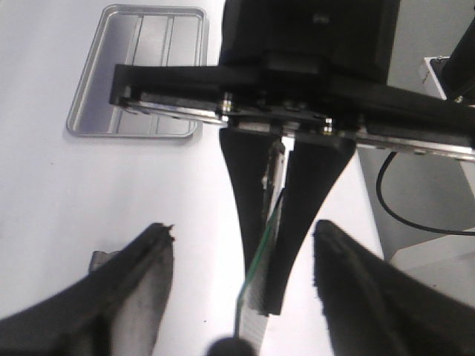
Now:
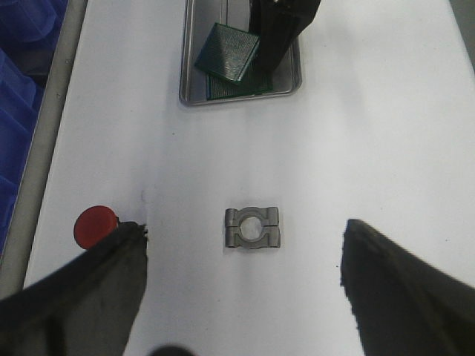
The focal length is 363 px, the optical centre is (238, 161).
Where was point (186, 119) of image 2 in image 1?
[70, 149]
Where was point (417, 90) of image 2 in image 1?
hidden
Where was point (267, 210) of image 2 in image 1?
hidden
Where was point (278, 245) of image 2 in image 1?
hidden
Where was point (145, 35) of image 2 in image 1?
[43, 60]
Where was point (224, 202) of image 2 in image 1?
[95, 243]
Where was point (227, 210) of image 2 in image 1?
[95, 252]
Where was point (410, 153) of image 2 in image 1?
hidden
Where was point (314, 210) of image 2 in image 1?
[189, 255]
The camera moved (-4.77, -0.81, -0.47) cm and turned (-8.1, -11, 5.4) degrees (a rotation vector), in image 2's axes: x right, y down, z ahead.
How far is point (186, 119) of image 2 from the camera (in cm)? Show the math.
Match in image 1: (70, 149)
Lens distortion: small
Without the rotation = (70, 149) rotated by (8.1, 11, -5.4) degrees = (145, 111)
Shift in x = 145 - 186 = -41 px
Pixels from centre = 145 - 238 = -93 px
Depth = (focal length * move right - pixels from centre * move ahead) / shift = (363 * (-4.77) - (-93) * (-0.47)) / (-41) = (-1731.51 - 43.71) / (-41) = -1775.22 / (-41) = 43.3 cm
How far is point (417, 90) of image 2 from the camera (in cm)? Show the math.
Match in image 1: hidden, so can't triangulate
Depth by eye: about 39.4 cm
